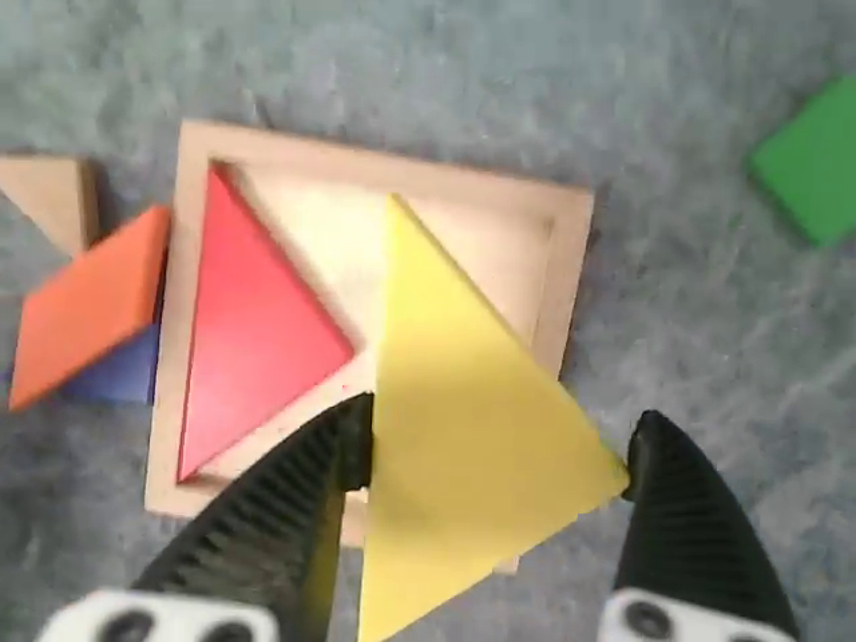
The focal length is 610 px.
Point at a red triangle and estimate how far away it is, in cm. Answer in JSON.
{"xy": [250, 332], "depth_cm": 19.3}
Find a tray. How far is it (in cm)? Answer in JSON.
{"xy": [569, 261], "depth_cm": 18.4}
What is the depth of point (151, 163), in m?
0.194
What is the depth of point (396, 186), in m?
0.182
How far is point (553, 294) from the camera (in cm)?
18.7
